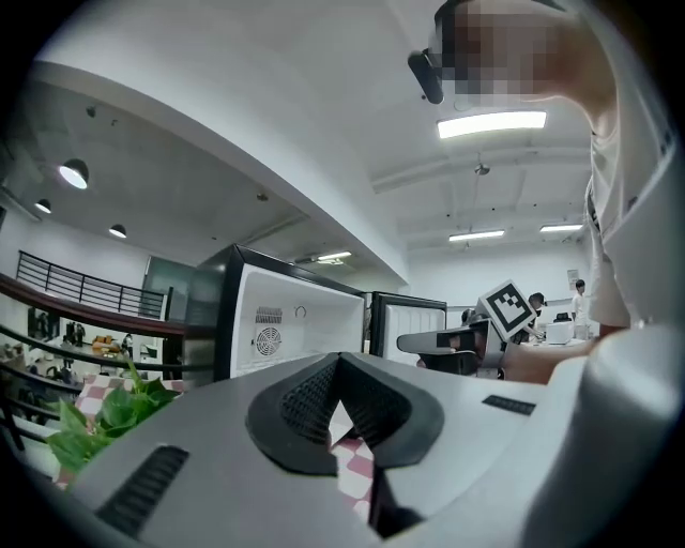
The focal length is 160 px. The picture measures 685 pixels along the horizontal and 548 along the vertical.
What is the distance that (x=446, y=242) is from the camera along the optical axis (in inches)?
148.34

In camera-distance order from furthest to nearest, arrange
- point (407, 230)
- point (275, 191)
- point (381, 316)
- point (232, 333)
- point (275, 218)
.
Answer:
point (407, 230)
point (275, 218)
point (275, 191)
point (381, 316)
point (232, 333)

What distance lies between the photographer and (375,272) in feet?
15.77

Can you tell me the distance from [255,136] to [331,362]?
1.48 m

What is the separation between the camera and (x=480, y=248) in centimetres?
343.6

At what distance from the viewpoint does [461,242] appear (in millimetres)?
3580

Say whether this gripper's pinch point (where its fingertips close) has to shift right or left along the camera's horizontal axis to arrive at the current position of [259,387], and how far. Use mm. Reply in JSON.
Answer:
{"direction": "left", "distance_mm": 45}

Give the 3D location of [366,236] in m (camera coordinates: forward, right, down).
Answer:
(2.297, 0.395, -0.559)

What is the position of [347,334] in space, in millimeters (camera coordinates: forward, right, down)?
(479, 24, 185)

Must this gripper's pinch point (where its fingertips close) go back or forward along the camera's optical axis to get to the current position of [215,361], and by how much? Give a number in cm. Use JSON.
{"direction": "forward", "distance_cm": 4.2}

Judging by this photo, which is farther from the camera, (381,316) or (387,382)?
(381,316)

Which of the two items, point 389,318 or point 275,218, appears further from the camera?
point 275,218

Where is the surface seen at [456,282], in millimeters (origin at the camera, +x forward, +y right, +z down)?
(3631, 3010, 198)

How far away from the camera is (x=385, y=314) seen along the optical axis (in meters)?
0.47

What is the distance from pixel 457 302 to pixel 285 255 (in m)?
5.25

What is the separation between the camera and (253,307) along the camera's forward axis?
15.60 inches

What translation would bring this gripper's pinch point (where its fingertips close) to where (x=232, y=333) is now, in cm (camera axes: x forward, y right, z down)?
(6.2, -13.9, 1.9)

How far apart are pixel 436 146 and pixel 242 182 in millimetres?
3010

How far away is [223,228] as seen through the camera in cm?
344.1

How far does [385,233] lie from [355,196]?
46.04 inches

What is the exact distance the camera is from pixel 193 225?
311.1cm

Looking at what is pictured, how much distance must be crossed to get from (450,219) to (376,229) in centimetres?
202.6

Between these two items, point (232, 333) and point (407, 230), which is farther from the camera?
point (407, 230)

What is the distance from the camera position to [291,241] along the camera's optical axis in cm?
439.4

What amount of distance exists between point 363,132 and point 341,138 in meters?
0.32

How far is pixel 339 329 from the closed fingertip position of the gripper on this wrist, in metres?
0.40

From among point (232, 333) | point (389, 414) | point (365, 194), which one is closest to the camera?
point (389, 414)
